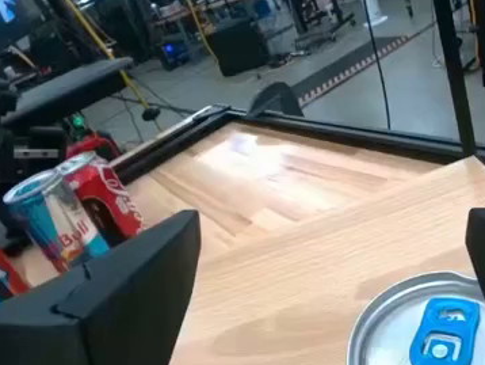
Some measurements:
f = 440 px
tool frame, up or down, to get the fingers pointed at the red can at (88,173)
In gripper coordinates, pointing straight at the red can at (88,173) requires the gripper to move down.
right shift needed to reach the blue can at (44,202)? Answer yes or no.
No
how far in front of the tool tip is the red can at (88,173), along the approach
Something like 321 millimetres.
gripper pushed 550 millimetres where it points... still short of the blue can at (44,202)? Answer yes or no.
No
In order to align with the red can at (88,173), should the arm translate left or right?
Hmm, left.
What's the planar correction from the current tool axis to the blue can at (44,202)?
The gripper should go 239 millimetres left and 129 millimetres down.
